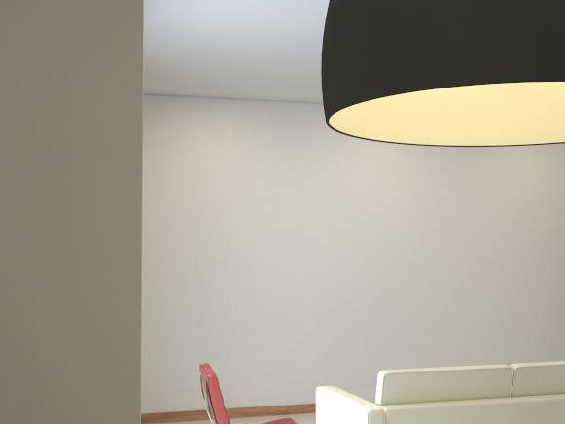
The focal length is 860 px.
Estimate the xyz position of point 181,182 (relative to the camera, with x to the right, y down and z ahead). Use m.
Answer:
(-0.99, -0.29, 8.61)

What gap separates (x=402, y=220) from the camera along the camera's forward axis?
9137 millimetres

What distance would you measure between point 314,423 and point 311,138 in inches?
113

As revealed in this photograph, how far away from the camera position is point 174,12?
5.84 metres

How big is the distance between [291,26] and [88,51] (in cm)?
361

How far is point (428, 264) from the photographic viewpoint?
918cm

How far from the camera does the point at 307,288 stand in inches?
348

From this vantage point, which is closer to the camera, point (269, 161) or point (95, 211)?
point (95, 211)

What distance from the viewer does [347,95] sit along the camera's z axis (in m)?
1.21

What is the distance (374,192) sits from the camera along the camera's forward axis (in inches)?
358

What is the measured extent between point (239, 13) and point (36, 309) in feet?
11.9

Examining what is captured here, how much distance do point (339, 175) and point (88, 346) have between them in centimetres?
651

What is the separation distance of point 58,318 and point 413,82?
181cm

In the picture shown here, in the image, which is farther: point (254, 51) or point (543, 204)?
point (543, 204)

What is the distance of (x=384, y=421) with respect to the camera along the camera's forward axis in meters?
4.46

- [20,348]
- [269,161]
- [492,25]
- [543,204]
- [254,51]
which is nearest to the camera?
[492,25]

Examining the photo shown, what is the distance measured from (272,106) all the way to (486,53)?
310 inches

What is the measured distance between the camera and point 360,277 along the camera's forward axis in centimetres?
898

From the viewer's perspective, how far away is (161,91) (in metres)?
8.49

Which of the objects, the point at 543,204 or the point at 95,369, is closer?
the point at 95,369

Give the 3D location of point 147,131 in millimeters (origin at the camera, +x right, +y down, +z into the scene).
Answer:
(-1316, -786, 8559)

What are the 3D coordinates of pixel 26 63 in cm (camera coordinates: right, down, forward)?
(-77, -45, 266)

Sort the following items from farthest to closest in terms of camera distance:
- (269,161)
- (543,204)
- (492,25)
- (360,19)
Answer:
(543,204)
(269,161)
(360,19)
(492,25)
